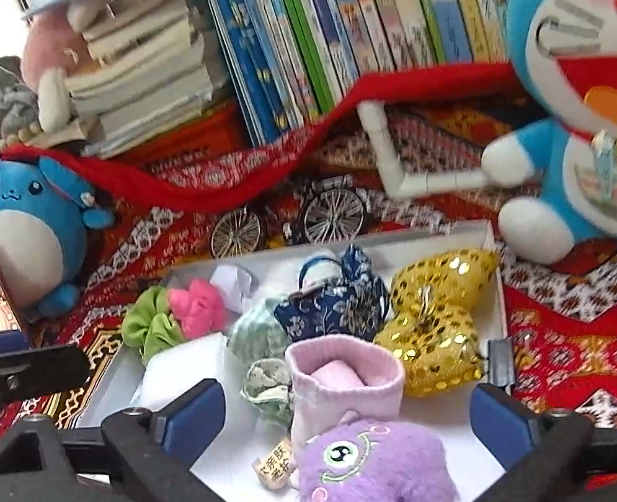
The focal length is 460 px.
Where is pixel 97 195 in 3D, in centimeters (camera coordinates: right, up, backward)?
(-26.9, 7.2, -54.1)

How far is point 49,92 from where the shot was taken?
48.0cm

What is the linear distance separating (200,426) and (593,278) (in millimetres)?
295

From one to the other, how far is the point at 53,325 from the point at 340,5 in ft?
1.63

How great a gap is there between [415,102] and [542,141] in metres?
0.16

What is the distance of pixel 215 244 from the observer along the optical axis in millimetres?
500

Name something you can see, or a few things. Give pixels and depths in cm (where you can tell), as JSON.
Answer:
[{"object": "purple plush", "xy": [376, 465], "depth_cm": 18.3}, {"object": "gold sequin bow", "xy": [435, 319], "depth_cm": 27.0}, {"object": "pink sock", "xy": [346, 382]}, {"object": "navy floral pouch", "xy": [335, 301], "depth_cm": 27.7}]

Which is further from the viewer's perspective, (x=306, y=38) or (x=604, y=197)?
(x=306, y=38)

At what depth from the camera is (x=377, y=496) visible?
169 mm

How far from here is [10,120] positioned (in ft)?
1.83

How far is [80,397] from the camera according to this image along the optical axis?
1.268 feet

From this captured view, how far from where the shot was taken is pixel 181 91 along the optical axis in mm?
455

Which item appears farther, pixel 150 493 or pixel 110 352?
pixel 110 352

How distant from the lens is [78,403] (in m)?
0.38

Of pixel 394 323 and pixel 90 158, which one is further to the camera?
pixel 90 158

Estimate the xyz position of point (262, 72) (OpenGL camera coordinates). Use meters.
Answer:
(-0.050, 0.183, -0.450)

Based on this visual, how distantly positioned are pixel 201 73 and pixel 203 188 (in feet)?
0.41

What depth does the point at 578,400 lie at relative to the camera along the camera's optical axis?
22.2cm
